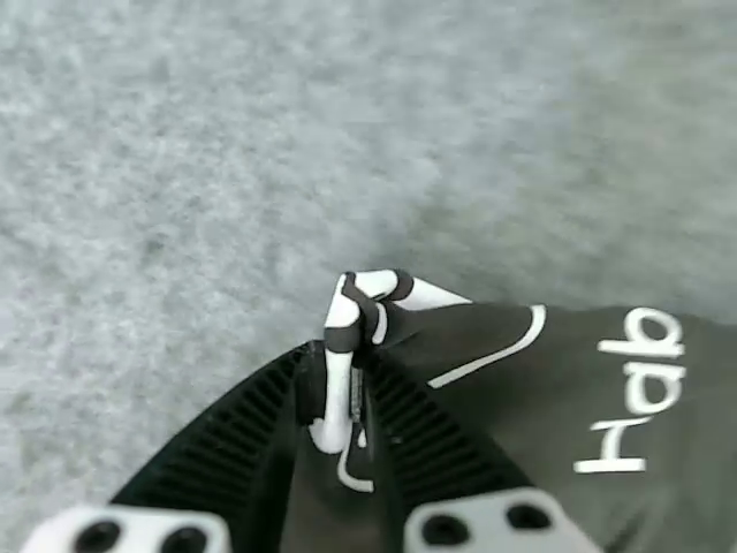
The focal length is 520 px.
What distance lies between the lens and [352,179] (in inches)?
5.16

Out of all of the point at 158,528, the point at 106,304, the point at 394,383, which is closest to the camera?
the point at 158,528

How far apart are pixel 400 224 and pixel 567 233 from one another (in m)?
0.05

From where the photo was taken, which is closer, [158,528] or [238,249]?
[158,528]

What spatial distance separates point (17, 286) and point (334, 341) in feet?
0.27

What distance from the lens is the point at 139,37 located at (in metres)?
0.12

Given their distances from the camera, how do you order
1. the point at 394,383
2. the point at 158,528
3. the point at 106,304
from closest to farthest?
the point at 158,528, the point at 394,383, the point at 106,304

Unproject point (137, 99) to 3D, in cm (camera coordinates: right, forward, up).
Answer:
(-5.0, 12.0, 3.9)

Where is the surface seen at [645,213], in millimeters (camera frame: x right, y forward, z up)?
(79, 143, 15)

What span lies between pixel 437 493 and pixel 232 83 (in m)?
0.10

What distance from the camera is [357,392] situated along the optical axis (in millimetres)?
118

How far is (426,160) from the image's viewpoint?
13.1cm

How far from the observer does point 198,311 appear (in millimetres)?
138

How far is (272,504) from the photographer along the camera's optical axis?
0.09m

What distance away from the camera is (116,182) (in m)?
0.13

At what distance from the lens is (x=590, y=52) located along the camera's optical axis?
0.13m

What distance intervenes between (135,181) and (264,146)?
0.03 m

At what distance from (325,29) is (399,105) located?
0.078ft

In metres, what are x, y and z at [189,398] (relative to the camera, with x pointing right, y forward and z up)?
(-0.046, 0.146, -0.035)

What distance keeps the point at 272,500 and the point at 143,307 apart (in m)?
0.07

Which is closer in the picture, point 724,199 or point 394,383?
point 394,383

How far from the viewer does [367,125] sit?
0.417 feet

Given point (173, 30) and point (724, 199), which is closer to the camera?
point (173, 30)
